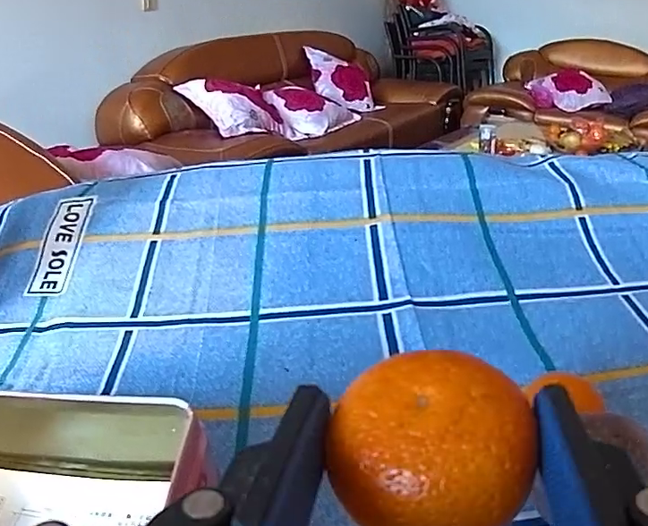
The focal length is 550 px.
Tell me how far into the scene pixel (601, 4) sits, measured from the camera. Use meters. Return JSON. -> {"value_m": 3.36}
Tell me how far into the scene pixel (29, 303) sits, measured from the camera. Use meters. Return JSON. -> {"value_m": 0.34}
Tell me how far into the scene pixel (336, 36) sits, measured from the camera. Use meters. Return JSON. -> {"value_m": 3.38}
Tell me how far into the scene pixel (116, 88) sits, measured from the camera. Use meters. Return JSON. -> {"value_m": 2.42}
